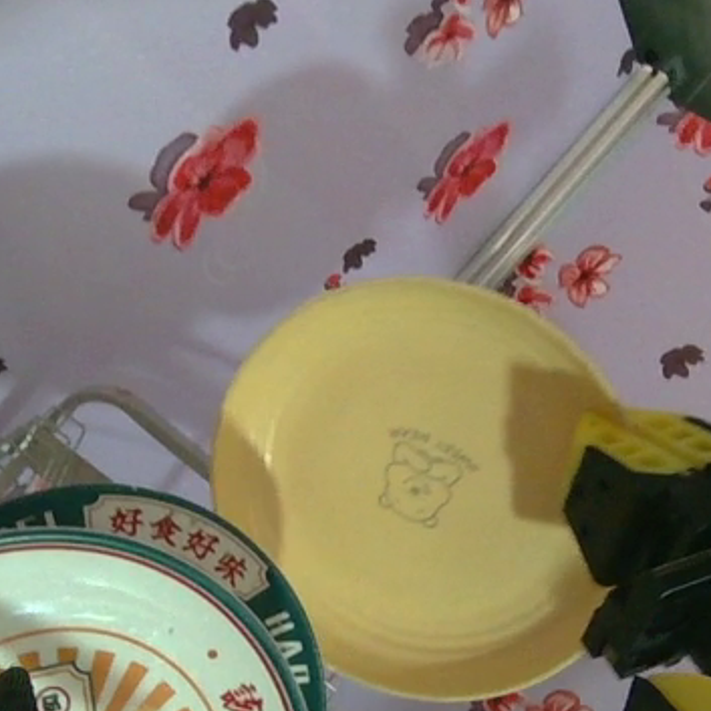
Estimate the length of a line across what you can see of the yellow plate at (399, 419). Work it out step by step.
Real span ≈ 18.9 cm
Edges: (393, 692), (430, 278)
Apparent span = sqrt((430 - 393)^2 + (692 - 278)^2) = 416 px
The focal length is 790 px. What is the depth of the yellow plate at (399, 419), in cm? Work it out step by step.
Distance from the camera = focal length * real span / apparent span = 790 * 18.9 / 416 = 35.9 cm
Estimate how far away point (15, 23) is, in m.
0.463
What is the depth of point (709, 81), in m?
3.500
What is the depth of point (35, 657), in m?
0.258
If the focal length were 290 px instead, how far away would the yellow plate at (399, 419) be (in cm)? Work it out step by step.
Distance from the camera = focal length * real span / apparent span = 290 * 18.9 / 416 = 13.2 cm
